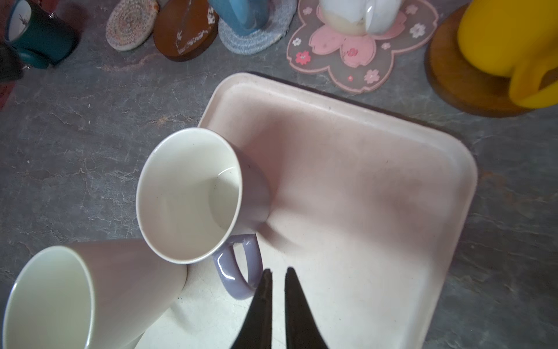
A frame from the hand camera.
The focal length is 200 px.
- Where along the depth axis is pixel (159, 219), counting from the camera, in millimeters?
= 152
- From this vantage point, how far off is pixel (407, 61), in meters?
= 0.202
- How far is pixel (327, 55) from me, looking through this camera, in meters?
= 0.223
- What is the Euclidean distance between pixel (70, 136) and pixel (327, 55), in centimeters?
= 40.9
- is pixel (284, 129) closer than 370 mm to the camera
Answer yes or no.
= Yes
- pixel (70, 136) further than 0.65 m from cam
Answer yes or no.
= No
